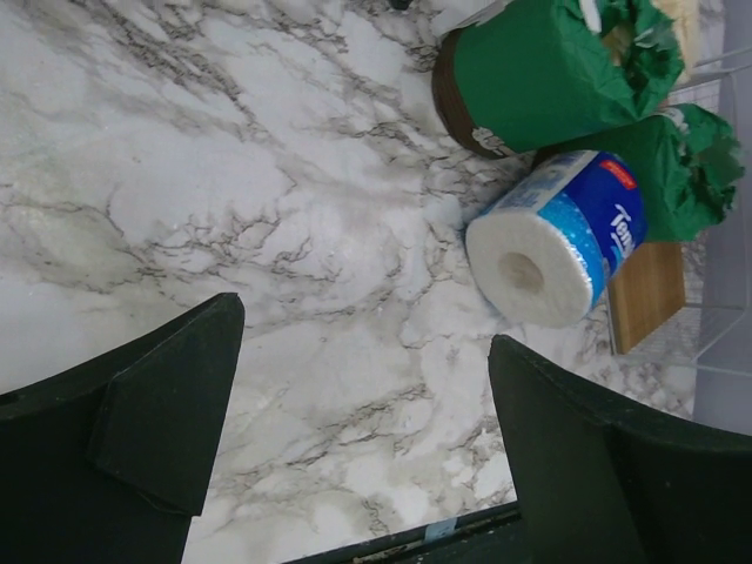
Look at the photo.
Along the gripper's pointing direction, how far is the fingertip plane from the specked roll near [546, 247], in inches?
Around 5.9 inches to go.
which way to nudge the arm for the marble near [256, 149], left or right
I'm going with left.
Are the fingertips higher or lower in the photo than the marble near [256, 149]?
In the photo, the fingertips appear lower than the marble near [256, 149].
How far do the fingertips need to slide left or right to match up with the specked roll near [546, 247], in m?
Roughly 0.125 meters right for the specked roll near [546, 247].
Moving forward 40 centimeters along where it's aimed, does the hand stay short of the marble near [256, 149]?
no
